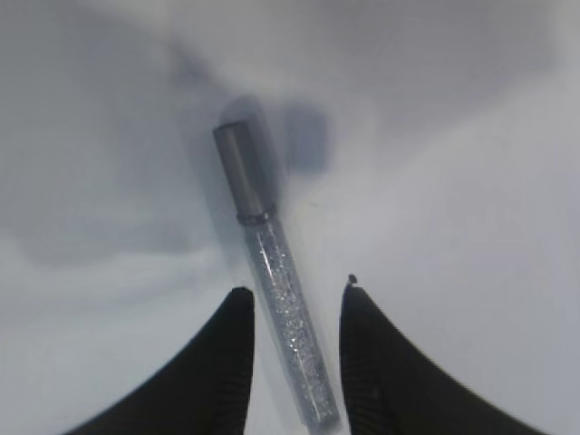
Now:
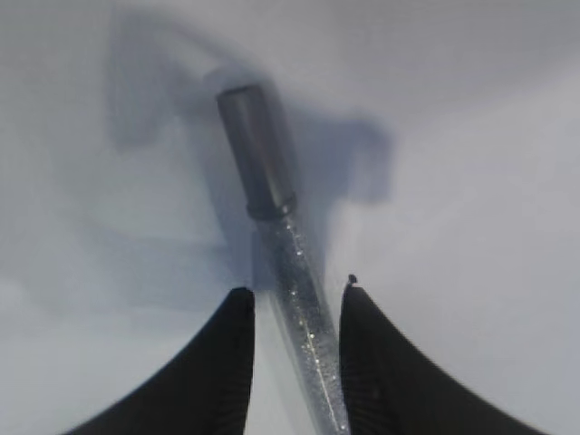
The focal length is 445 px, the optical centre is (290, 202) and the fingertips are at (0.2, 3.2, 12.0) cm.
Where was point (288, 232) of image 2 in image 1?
[270, 235]
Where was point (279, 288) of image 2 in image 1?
[267, 283]
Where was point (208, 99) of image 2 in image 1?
[207, 131]
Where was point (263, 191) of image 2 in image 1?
[249, 203]
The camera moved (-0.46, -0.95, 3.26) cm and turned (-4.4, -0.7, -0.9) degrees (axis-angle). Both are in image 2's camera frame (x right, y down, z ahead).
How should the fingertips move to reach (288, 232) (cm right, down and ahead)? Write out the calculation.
In image 1: (270, 235)
Lens distortion: small
Corrected for the turn = (270, 235) rotated by (4.4, 0.7, 0.9) degrees = (275, 200)
Disparity in y = 200 - 232 = -32 px
Pixels from centre = 200 - 202 = -2 px
Depth = (focal length * move down - pixels from centre * move ahead) / disparity = (445 * (-0.95) - (-2) * 3.26) / (-32) = (-422.75 - (-6.52)) / (-32) = -416.23 / (-32) = 13.0 cm
Right of the camera = (x - centre x) * depth / focal length = (288 - 290) * 13.0 / 445 = -0.1 cm
Down from the camera = (y - centre y) * depth / focal length = (232 - 202) * 13.0 / 445 = 0.9 cm
Offset = (right, down, depth) - fingertips = (-0.1, 0.9, 13.0) - (0.2, 3.2, 12.0) = (-0.3, -2.3, 1.0) cm
Would closing now pinch that exact spot? no
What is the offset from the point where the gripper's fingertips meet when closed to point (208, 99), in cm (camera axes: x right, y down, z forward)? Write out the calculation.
In image 1: (207, 131)
Lens distortion: small
Corrected for the turn = (207, 131) rotated by (4.4, 0.7, 0.9) degrees = (213, 94)
Disparity in x = 213 - 208 = 5 px, too small to triangulate
Depth by eye ~ 11.5 cm
Right of the camera = (x - centre x) * depth / focal length = (208 - 290) * 11.5 / 445 = -2.1 cm
Down from the camera = (y - centre y) * depth / focal length = (99 - 202) * 11.5 / 445 = -2.7 cm
Offset = (right, down, depth) - fingertips = (-2.1, -2.7, 11.5) - (0.2, 3.2, 12.0) = (-2.3, -5.9, -0.5) cm
Would closing now pinch that exact spot? no
